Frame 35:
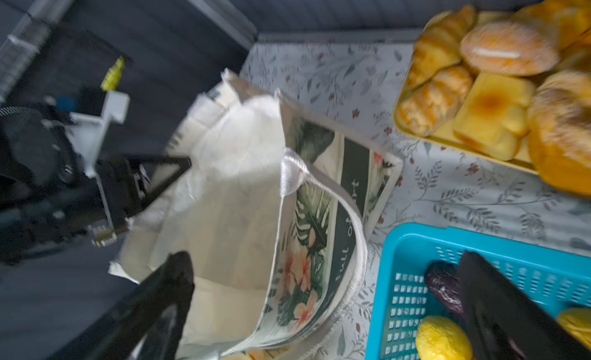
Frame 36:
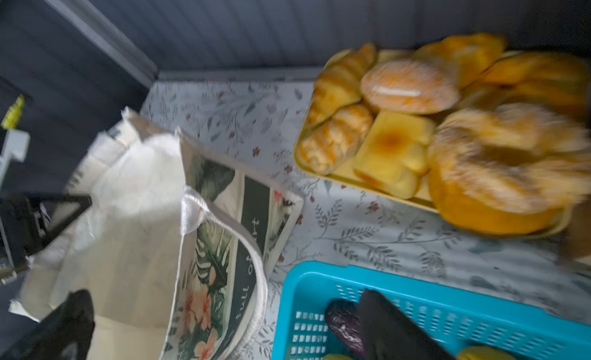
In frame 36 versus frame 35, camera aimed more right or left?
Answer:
right
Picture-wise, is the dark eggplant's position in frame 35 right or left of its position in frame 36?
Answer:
right
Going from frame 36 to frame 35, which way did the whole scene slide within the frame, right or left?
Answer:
right
